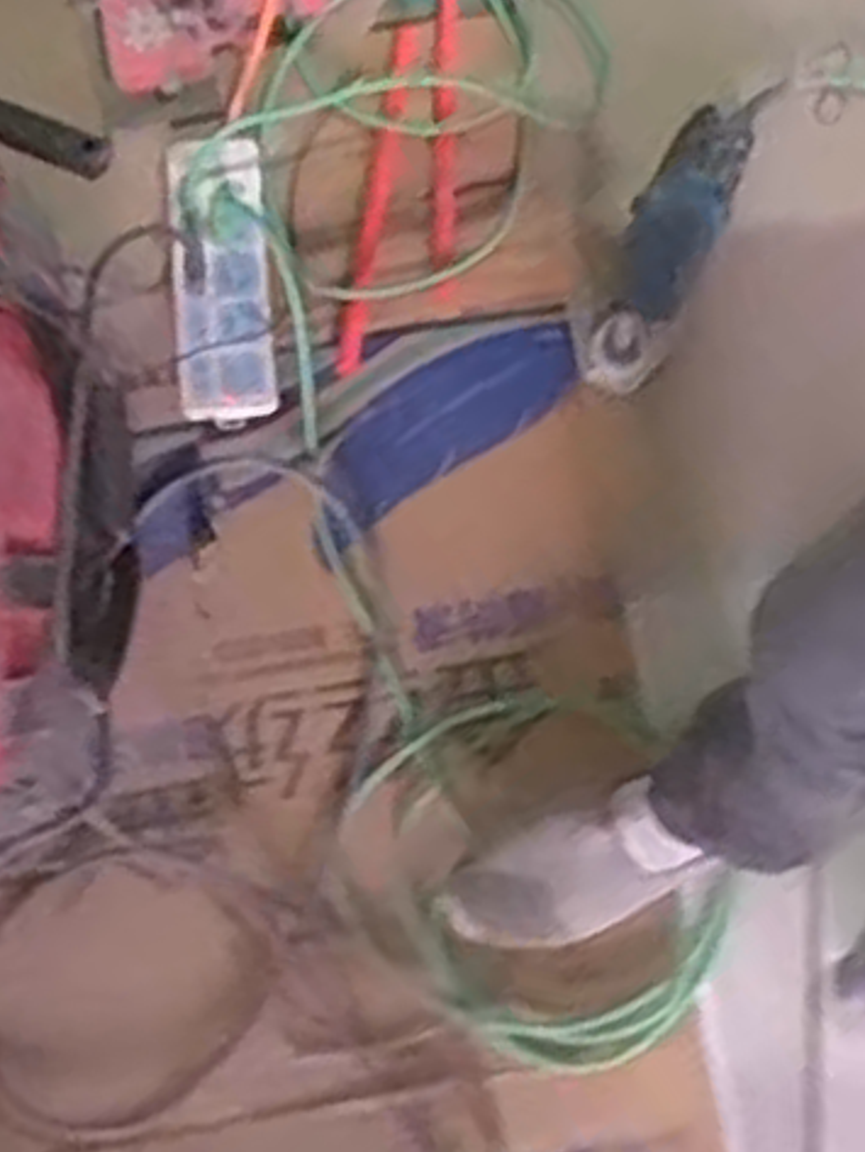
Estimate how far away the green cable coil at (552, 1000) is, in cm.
123.1
